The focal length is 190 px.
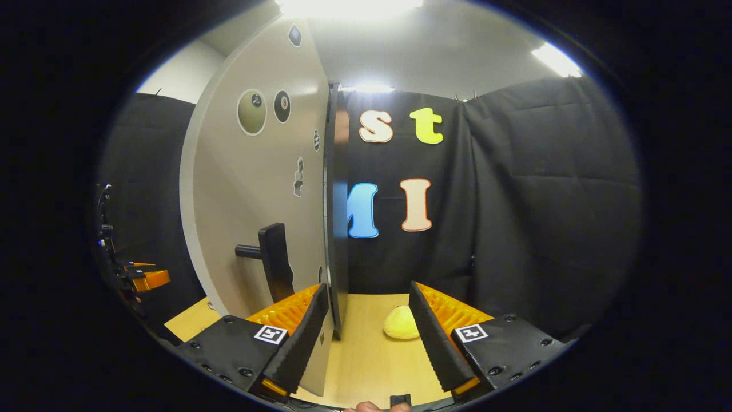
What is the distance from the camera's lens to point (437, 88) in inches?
38.19

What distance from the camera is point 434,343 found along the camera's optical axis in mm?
68

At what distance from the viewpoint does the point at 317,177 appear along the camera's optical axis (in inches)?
14.01

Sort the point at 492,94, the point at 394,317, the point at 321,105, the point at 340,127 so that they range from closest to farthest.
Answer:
the point at 321,105, the point at 340,127, the point at 394,317, the point at 492,94

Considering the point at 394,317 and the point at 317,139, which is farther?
the point at 394,317

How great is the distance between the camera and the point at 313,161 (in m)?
0.325

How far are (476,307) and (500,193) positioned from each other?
0.656m

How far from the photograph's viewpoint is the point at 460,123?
95.1 centimetres

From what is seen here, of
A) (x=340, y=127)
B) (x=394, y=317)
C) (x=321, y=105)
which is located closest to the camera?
(x=321, y=105)

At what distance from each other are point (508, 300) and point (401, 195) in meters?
0.817

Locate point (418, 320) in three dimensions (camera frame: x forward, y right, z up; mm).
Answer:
(105, 37, -88)

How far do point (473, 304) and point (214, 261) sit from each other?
1.039 meters

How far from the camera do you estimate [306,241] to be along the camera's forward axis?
0.297 m

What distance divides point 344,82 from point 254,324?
1.338 meters

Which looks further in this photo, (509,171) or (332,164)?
(509,171)

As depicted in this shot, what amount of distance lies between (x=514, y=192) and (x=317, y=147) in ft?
2.742

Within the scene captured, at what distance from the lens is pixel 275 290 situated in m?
0.129

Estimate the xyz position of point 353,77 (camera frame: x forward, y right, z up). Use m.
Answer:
(0.934, -0.091, 1.026)

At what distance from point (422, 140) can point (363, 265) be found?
0.863 metres

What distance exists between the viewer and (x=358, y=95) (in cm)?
89.4

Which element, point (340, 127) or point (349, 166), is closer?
point (340, 127)

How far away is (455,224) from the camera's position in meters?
0.920

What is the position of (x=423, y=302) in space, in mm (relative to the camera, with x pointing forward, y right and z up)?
(106, 38, -70)
